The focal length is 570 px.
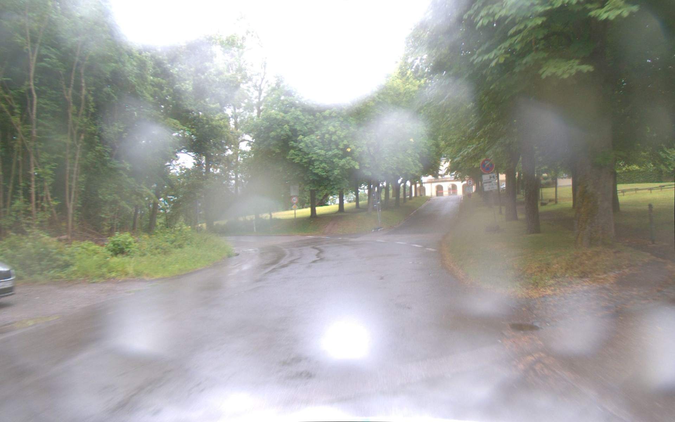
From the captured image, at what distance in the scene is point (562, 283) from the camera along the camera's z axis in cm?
1025

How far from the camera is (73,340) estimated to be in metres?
7.92

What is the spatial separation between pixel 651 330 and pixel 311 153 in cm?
3897

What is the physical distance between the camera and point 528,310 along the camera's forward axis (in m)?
8.70

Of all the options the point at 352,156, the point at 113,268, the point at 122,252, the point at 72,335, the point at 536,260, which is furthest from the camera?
the point at 352,156

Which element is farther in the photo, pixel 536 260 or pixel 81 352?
pixel 536 260

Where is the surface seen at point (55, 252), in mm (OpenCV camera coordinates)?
(-8830, 1313, 17428)

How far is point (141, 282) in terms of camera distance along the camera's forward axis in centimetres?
1620

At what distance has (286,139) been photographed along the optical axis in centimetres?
4590

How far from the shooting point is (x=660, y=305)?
799cm

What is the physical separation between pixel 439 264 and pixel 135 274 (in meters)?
9.06

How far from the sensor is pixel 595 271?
33.9ft

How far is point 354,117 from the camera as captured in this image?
164 ft

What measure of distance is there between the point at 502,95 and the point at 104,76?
76.1 feet

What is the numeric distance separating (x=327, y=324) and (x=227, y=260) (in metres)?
17.8

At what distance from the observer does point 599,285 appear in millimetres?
9685

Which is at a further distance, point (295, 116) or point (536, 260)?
point (295, 116)

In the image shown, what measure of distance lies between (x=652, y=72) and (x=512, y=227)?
26.8ft

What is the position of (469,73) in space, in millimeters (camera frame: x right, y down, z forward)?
(2767, -2809, 12453)

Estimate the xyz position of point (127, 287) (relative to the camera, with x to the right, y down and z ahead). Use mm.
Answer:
(-5808, 2046, 15288)

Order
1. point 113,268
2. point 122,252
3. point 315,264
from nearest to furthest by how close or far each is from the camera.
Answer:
point 113,268
point 315,264
point 122,252

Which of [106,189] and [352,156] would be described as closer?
[106,189]

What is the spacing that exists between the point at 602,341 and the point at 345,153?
42.6m
